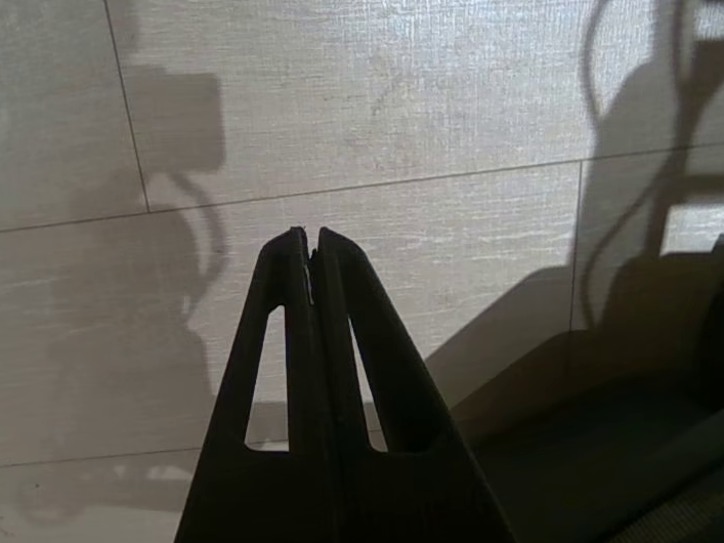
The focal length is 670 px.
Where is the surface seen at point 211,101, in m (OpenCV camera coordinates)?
(-0.094, -0.106, 0.407)

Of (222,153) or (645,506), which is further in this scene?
(222,153)

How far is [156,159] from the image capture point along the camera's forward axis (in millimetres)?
416

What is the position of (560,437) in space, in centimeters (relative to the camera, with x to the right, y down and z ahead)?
(13.0, 11.1, 46.9)

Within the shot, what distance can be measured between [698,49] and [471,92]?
13.5 centimetres

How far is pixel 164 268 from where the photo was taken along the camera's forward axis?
0.446 meters

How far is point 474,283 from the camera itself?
483 mm

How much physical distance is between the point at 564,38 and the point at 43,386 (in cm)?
42.7

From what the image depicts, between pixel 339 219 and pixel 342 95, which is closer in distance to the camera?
pixel 342 95

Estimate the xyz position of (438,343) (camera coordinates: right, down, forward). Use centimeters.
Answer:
(5.4, 5.2, 49.9)

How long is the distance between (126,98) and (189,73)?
4.3 cm

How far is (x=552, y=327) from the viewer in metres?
0.506

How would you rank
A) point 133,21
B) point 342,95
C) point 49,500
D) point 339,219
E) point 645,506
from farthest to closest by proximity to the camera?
1. point 49,500
2. point 339,219
3. point 342,95
4. point 133,21
5. point 645,506

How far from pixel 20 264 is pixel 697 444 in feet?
1.339

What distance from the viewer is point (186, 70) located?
15.62 inches

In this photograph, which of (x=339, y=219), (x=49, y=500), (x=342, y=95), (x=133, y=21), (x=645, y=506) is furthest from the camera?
(x=49, y=500)

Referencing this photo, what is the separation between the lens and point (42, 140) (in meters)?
0.400

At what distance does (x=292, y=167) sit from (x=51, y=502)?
0.346 meters

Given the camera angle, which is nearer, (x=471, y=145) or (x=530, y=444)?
(x=471, y=145)

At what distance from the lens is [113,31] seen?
15.00 inches

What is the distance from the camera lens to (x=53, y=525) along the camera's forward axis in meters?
0.528

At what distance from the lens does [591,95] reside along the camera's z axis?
1.443 ft

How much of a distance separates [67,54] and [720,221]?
43.8 cm
